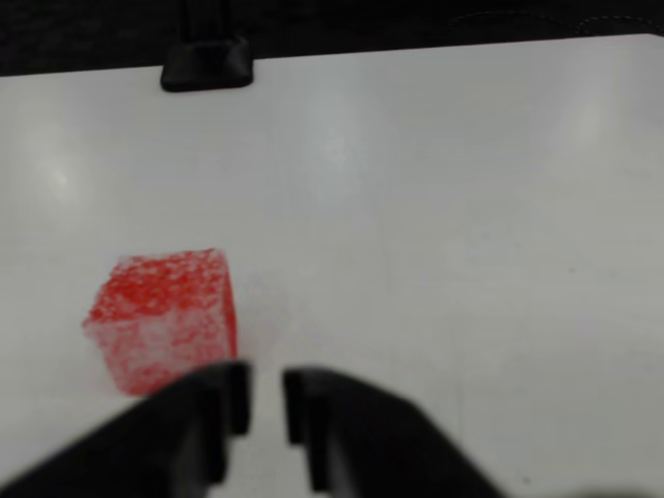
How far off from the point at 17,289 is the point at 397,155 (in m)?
0.162

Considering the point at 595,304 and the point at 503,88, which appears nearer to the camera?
the point at 595,304

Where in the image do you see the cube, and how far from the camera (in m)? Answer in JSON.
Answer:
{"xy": [164, 315], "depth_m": 0.178}

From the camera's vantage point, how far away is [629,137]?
0.977 ft

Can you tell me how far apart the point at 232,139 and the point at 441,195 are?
102mm

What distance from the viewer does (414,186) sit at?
0.278 m

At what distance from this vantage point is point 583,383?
20.1 centimetres

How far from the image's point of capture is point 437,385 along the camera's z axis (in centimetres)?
20.4

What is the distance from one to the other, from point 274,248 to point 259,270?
1.2cm

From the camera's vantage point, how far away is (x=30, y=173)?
0.297 m

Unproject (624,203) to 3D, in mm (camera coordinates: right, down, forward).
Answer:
(106, -17, 263)

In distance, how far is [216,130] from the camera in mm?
317

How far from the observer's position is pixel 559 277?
0.772 ft

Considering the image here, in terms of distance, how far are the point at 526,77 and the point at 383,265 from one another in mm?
156

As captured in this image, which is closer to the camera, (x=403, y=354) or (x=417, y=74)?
(x=403, y=354)

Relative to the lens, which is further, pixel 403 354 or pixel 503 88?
pixel 503 88

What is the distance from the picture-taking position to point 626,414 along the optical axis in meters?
0.192

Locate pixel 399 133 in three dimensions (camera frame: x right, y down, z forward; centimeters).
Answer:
(2.0, -5.1, 30.8)
